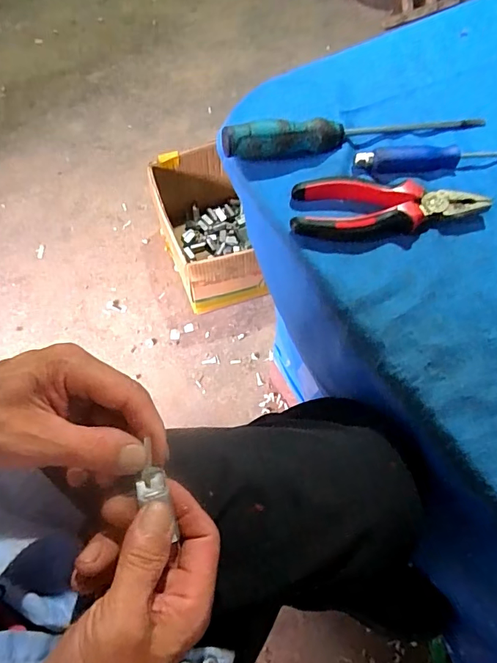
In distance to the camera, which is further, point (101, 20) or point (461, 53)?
point (101, 20)

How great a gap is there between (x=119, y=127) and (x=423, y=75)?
3.549 feet

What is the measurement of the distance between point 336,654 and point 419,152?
0.810 meters

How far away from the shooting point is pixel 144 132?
4.337ft

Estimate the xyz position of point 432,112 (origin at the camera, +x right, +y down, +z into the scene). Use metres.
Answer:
(0.177, -0.211, 0.441)

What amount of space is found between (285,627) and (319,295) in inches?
27.74

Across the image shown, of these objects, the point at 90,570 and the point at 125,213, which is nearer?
the point at 90,570

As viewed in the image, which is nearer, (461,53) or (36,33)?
(461,53)

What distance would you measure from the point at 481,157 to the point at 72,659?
470mm

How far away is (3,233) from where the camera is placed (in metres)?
1.151

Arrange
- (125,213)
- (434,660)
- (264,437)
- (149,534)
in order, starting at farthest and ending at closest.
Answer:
(125,213) > (434,660) > (264,437) > (149,534)

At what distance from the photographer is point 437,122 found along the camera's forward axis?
427 millimetres

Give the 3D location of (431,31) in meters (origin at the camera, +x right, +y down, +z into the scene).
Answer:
(0.195, -0.319, 0.488)

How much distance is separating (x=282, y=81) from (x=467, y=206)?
22.3 cm

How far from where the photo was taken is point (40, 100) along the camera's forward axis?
1369 millimetres

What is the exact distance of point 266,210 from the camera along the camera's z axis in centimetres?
39.8

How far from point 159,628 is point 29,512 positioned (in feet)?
0.413

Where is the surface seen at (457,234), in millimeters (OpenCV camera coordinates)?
(173, -81, 379)

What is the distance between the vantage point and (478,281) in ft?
1.178

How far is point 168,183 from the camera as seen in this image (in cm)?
108.3

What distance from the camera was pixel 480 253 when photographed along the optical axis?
371 millimetres

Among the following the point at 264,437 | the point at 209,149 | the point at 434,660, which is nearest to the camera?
the point at 264,437

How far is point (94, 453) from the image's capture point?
0.841 ft
